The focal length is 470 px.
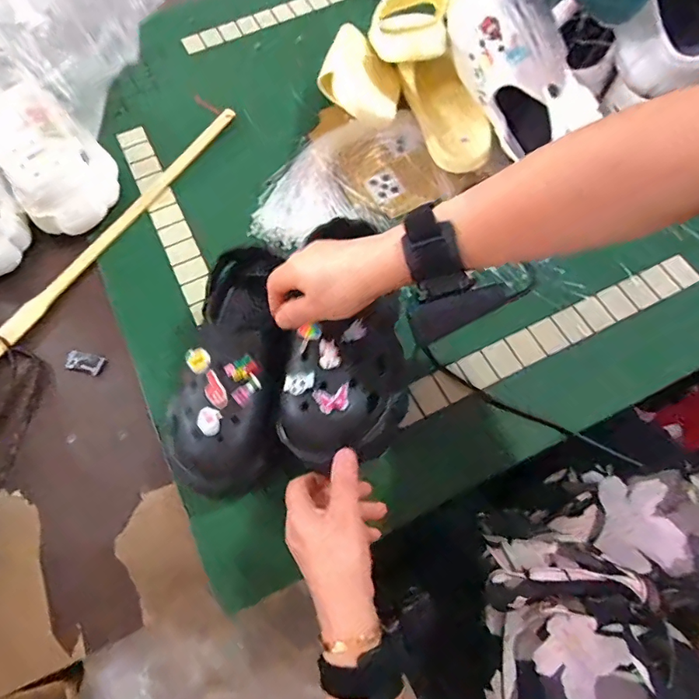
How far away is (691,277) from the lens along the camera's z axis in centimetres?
56.6

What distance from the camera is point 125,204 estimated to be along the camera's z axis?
1.956 ft

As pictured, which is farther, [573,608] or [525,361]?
[525,361]

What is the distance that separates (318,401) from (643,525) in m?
0.236

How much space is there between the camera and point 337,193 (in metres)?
0.593

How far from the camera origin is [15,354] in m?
0.514

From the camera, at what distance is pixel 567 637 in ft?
0.920

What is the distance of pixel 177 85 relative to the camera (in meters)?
0.693

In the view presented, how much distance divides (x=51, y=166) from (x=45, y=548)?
424 mm

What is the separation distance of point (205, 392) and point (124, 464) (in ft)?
0.513

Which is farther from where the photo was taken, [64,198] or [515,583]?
[64,198]

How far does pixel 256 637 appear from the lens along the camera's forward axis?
703mm

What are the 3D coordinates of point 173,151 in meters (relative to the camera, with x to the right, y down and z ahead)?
(-0.244, -0.274, 0.641)

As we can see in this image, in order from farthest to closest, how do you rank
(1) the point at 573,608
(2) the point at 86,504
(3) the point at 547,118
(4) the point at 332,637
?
(3) the point at 547,118 → (2) the point at 86,504 → (4) the point at 332,637 → (1) the point at 573,608

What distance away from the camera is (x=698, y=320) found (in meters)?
0.549

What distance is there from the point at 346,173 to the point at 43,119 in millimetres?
372

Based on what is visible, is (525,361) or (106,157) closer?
(525,361)

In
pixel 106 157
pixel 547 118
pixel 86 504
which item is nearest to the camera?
pixel 86 504

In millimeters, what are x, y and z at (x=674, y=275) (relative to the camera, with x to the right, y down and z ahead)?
(380, -86, 568)

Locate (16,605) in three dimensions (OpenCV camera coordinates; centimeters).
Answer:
(-32.1, 24.6, 42.8)

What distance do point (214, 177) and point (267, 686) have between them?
0.684 m

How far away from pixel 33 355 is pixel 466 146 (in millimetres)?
587

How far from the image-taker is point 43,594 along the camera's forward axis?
43.1 cm
